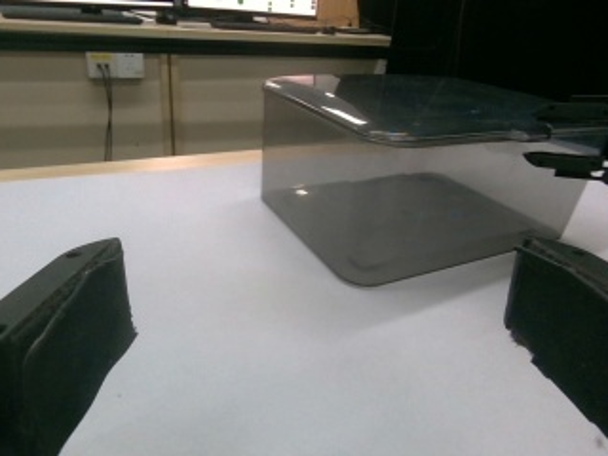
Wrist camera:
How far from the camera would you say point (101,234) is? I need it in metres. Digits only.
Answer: 0.291
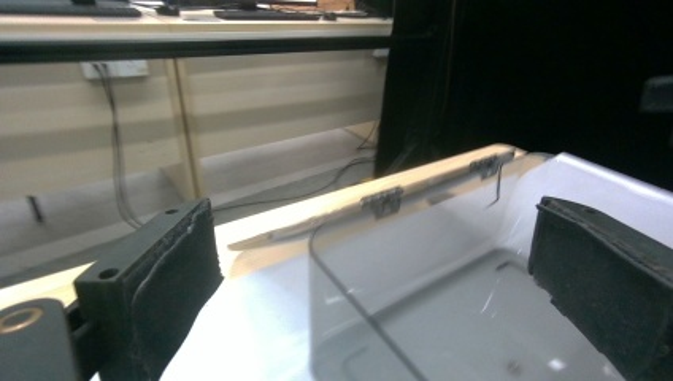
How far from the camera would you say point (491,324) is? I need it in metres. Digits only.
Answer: 0.248
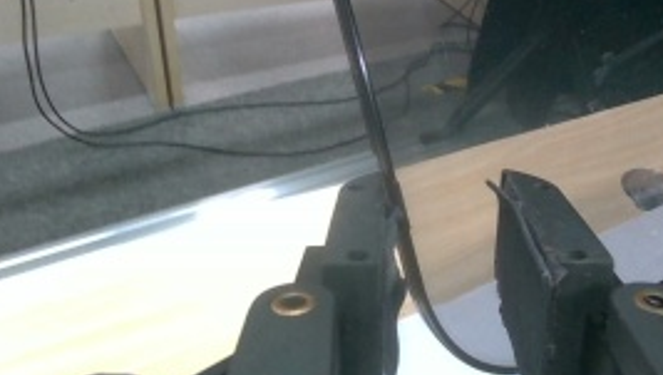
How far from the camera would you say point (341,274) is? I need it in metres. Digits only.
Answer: 0.078
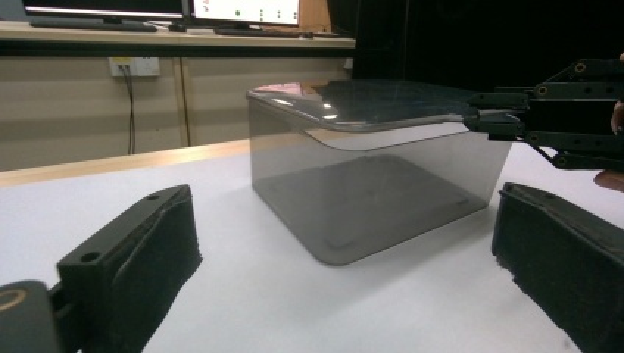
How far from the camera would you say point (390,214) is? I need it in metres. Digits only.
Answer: 0.243
